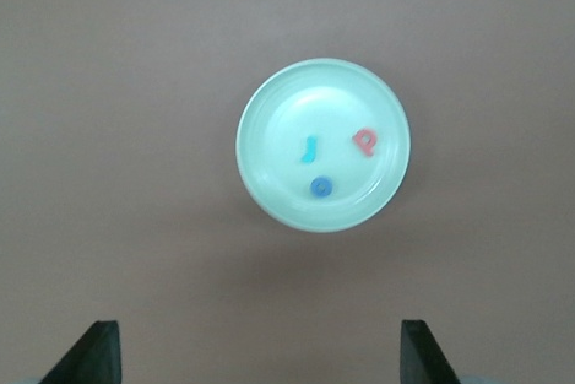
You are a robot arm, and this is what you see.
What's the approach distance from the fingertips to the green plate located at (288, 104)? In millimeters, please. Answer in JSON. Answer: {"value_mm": 400}
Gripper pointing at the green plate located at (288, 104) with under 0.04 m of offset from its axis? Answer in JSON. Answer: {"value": false}
